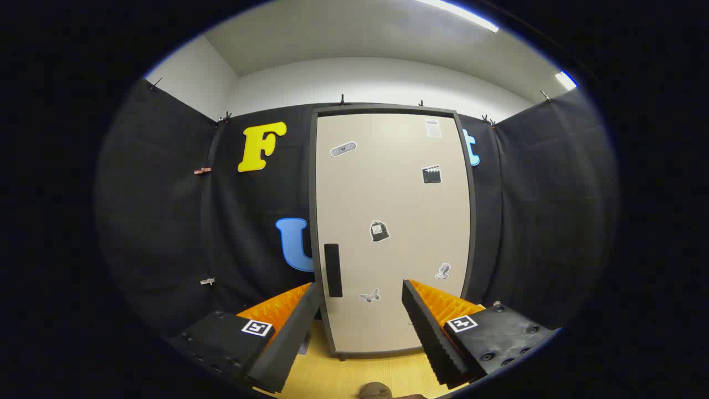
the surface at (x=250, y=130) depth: 81 centimeters.
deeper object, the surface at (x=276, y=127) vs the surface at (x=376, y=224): The surface at (x=276, y=127).
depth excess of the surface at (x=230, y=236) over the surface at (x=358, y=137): 35 centimeters.
